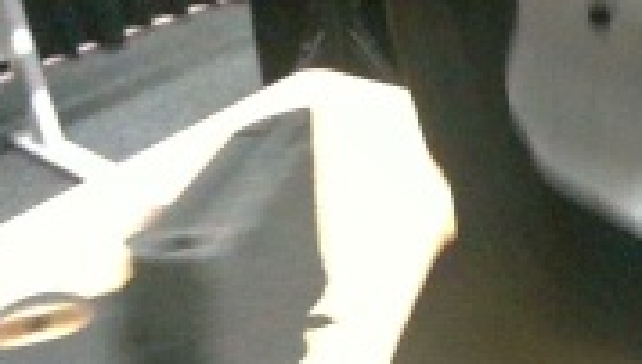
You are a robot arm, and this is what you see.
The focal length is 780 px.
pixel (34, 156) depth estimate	1993 millimeters
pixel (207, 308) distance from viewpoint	74 millimeters
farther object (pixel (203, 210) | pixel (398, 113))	pixel (398, 113)
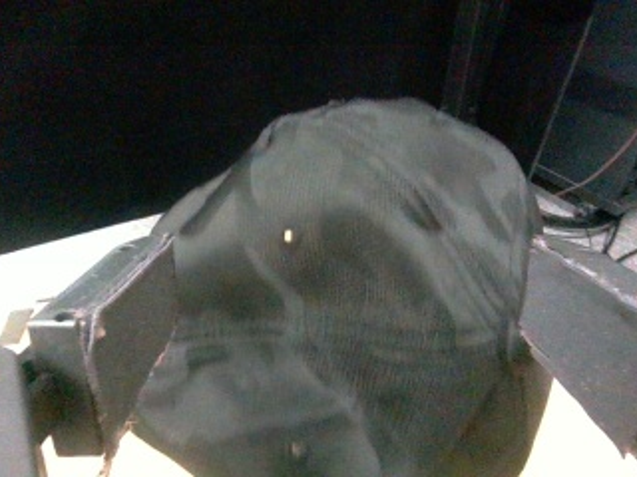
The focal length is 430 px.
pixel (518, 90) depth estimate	1312 millimeters
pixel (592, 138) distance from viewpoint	1320 millimeters
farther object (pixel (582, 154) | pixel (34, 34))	pixel (582, 154)
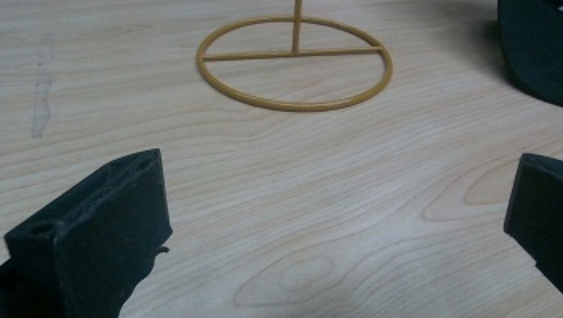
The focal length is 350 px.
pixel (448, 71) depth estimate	278 millimeters
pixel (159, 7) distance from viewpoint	358 millimeters
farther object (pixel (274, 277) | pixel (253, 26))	pixel (253, 26)
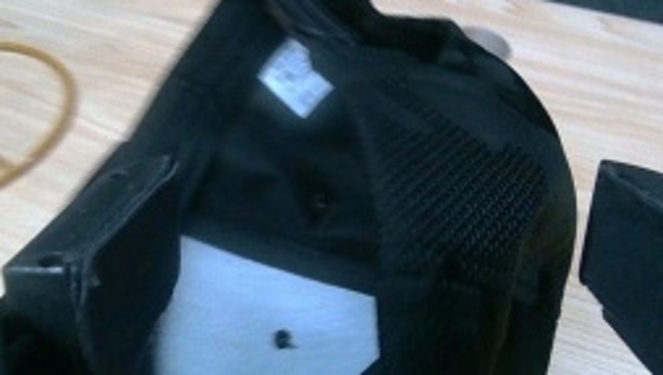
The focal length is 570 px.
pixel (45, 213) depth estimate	298 millimeters
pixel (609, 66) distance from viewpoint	397 millimeters
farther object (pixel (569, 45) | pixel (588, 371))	pixel (569, 45)
